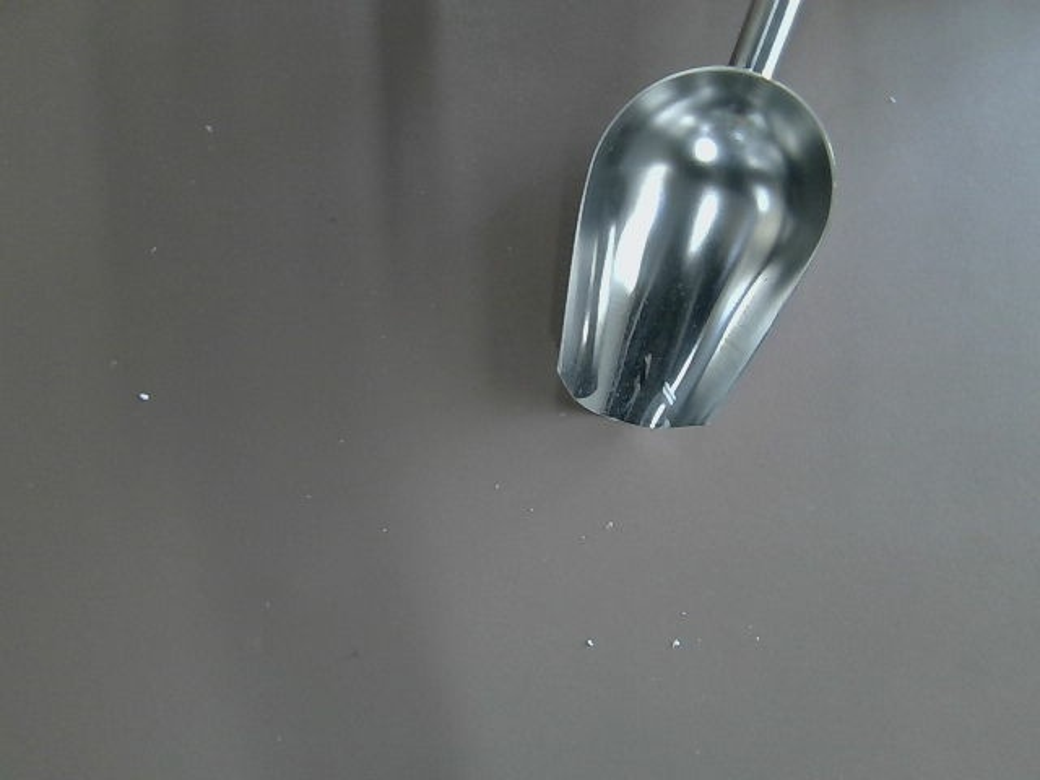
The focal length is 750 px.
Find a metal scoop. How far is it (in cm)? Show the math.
Location: (691, 244)
Opposite edges: (587, 180), (822, 239)
Size in pixels = sqrt((822 - 587)^2 + (239 - 180)^2) = 242 px
Actual size: about 9.7 cm
Distance = focal length * actual size / size in pixels = 750 * 9.7 / 242 = 30.1 cm
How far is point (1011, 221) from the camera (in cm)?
34.1
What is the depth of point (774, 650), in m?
0.35
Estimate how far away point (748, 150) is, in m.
0.30
